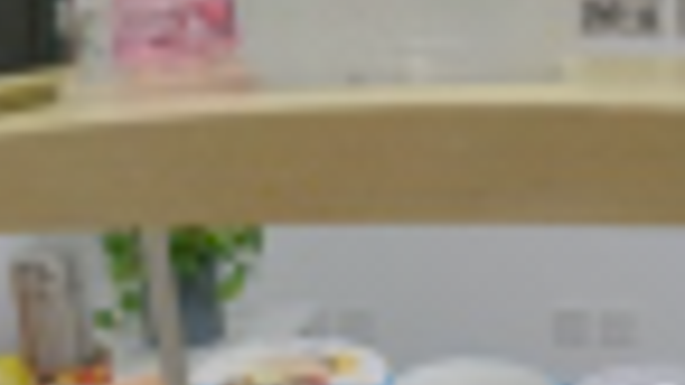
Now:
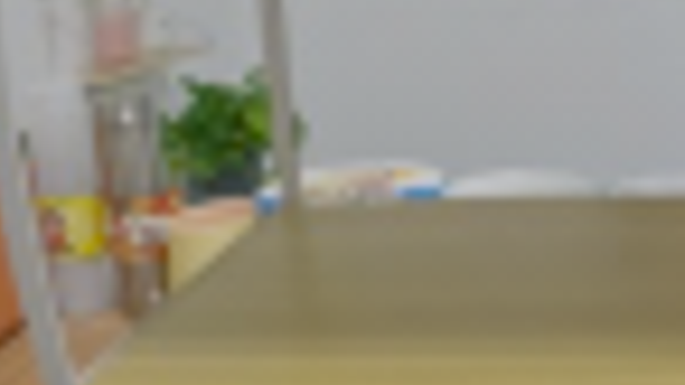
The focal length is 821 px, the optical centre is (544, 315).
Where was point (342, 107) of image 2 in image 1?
hidden
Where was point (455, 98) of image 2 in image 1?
hidden
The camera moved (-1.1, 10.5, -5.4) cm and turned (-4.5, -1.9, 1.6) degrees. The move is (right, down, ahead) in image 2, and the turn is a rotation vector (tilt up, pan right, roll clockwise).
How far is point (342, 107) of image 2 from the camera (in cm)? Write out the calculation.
In image 1: hidden, so can't triangulate
Estimated depth ≈ 199.0 cm
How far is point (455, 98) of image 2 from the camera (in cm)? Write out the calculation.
In image 1: hidden, so can't triangulate
Estimated depth ≈ 197.2 cm
